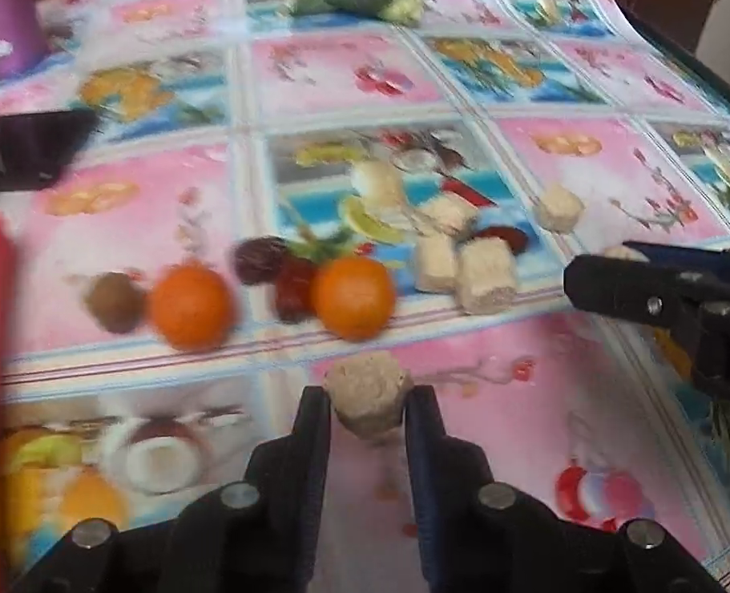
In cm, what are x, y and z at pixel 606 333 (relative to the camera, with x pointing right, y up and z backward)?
(10.5, -1.7, -19.7)

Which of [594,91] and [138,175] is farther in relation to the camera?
[594,91]

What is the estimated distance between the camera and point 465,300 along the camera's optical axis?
191 mm

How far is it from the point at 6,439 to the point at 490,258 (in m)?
0.204

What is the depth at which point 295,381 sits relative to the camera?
17.6 cm

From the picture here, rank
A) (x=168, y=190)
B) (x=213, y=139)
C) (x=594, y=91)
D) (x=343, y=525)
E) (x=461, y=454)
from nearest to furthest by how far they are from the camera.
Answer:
(x=461, y=454) < (x=343, y=525) < (x=168, y=190) < (x=213, y=139) < (x=594, y=91)

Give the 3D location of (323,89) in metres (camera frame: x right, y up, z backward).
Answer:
(-0.028, 0.137, -0.306)

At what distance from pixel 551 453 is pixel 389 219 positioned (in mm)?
129

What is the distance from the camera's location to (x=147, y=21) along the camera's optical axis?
0.391 meters

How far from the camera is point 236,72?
31.9cm

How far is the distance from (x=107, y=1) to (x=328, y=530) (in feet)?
1.771

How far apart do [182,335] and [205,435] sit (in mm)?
36

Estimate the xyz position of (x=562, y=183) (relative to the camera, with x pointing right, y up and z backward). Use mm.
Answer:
(113, 63, -260)

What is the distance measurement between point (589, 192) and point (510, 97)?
0.106 meters

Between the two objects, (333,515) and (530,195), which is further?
(530,195)

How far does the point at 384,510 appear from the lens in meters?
0.147

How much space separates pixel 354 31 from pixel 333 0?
0.047m

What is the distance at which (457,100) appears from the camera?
0.307 m

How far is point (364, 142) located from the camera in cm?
26.8

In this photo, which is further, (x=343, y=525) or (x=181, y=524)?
(x=343, y=525)

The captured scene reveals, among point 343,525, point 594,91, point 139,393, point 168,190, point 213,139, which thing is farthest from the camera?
point 594,91

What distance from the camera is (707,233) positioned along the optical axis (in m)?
0.246

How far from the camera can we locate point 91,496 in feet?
0.458
